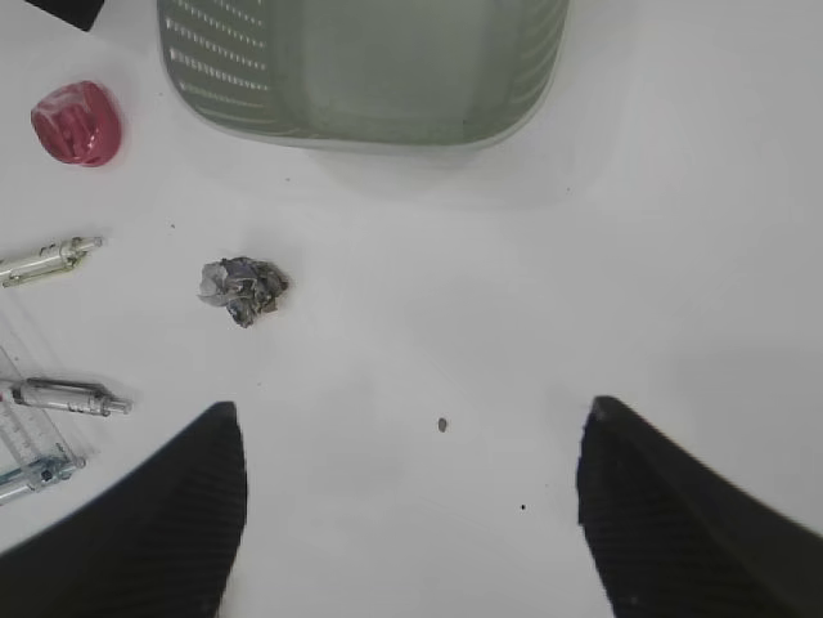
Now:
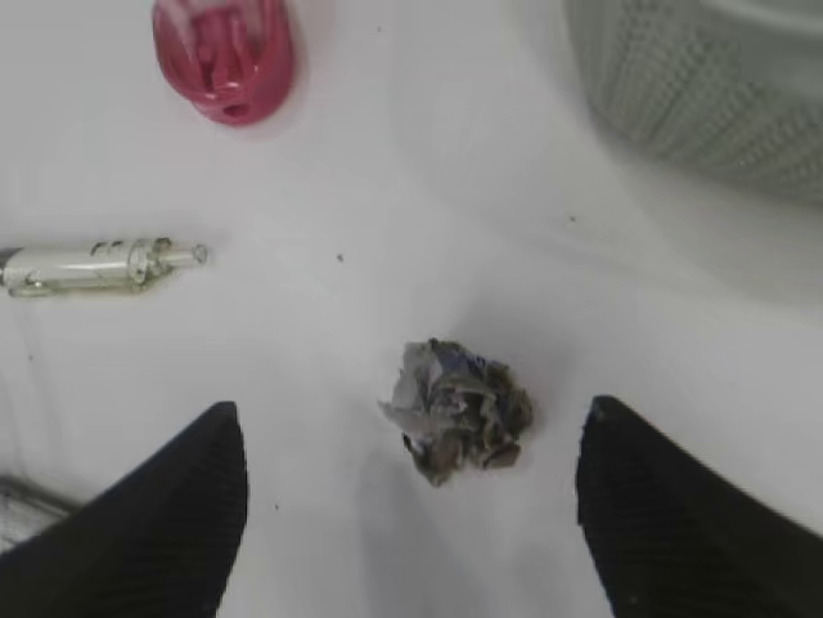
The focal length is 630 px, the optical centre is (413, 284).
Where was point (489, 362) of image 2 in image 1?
[257, 263]
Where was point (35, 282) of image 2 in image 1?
[15, 277]
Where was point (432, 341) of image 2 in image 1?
[223, 260]
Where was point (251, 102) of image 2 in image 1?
[100, 154]
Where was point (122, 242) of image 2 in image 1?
[55, 245]
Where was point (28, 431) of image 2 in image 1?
[37, 354]
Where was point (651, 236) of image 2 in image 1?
[325, 180]
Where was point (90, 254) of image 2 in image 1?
[39, 255]
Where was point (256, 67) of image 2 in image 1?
[97, 133]
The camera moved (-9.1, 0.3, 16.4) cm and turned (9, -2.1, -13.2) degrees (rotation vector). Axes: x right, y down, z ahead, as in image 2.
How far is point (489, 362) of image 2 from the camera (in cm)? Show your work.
In image 1: (257, 263)
Lens distortion: small
With the camera's turn undone = (257, 263) rotated by (-9, 2.1, 13.2) degrees = (278, 329)
Parallax in x = 278 − 489 = -211 px
Pixels from centre = 278 − 413 = -135 px
Depth = (focal length × move right − pixels from centre × move ahead) ÷ parallax = (630 × (-9.1) − (-135) × 16.4) ÷ (-211) = (-5733 − (-2214)) ÷ (-211) = -3519 ÷ (-211) = 16.7 cm
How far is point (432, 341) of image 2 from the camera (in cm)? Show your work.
In image 1: (223, 260)
Lens distortion: small
With the camera's turn undone = (223, 260) rotated by (-9, 2.1, 13.2) degrees = (247, 318)
Parallax in x = 247 − 432 = -185 px
Pixels from centre = 247 − 413 = -166 px
Depth = (focal length × move right − pixels from centre × move ahead) ÷ parallax = (630 × (-9.1) − (-166) × 16.4) ÷ (-185) = (-5733 − (-2722.4)) ÷ (-185) = -3010.6 ÷ (-185) = 16.3 cm
